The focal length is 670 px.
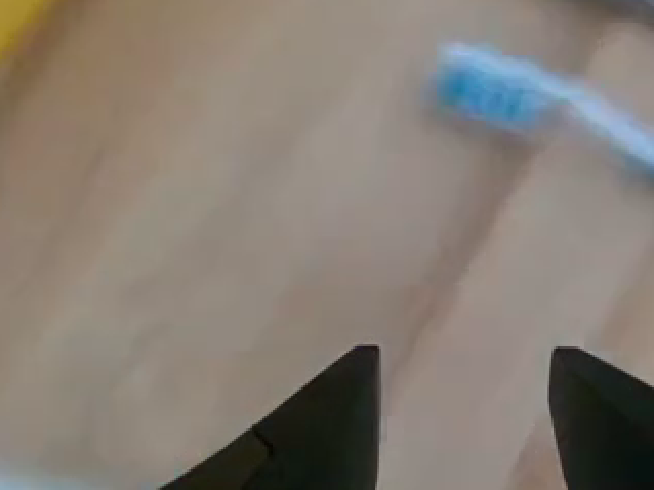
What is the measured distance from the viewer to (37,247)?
0.637ft

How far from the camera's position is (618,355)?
20.1 centimetres

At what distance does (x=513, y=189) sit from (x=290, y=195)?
0.068 m

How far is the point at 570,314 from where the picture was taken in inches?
7.90

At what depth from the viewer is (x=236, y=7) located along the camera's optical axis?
0.200 meters

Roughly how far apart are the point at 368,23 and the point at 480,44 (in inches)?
1.39

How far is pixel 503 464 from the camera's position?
198mm

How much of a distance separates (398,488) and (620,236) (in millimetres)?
105

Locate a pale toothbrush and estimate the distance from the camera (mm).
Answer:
[648,158], 203 mm

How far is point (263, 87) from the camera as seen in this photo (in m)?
0.199

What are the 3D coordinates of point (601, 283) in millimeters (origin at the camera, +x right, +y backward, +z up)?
(87, -201, -12)

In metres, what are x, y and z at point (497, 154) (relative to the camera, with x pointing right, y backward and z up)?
(0.053, -0.201, 0.028)

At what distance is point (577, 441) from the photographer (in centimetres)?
8.8

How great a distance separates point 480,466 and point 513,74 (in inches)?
4.63

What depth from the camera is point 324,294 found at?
197 millimetres
